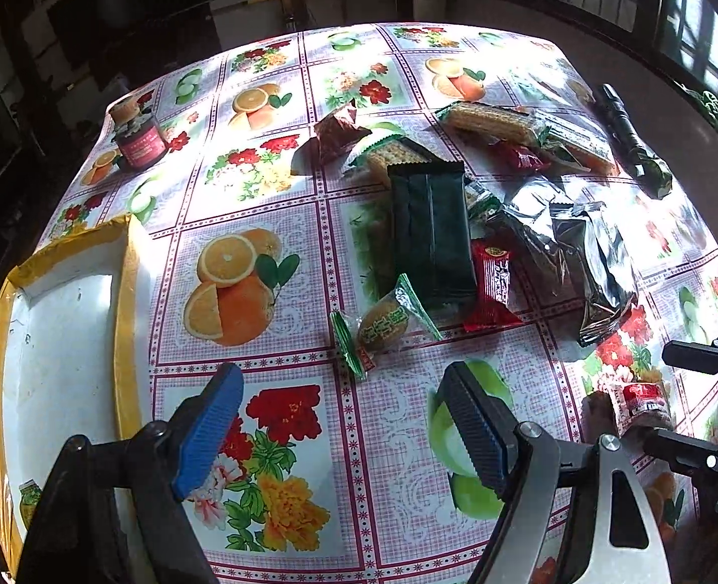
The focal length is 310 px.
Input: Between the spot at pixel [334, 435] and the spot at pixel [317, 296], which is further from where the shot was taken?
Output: The spot at pixel [317, 296].
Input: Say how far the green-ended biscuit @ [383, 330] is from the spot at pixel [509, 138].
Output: Around 0.219m.
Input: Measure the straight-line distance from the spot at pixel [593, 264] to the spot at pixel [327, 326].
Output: Around 0.163m.
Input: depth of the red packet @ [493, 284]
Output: Around 0.161m.
